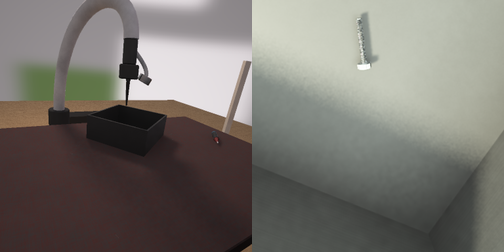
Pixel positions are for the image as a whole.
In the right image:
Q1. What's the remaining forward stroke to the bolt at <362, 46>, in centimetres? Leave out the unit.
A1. 11

